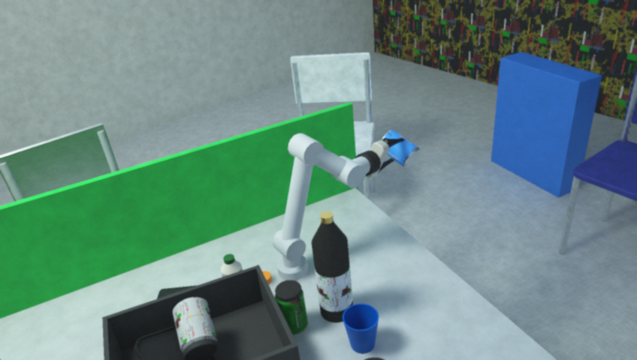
The direct distance between the jar near (292, 304) and the cup near (361, 321) works out to 0.2 metres.
Of the two, pixel (244, 154) and the cup near (361, 321), the farther is pixel (244, 154).
Ranking the bottle near (332, 268) and the can near (402, 150) by depth, the farther comes out as the can.
Along the camera's viewing axis, pixel (225, 355) is 1.2 metres out.
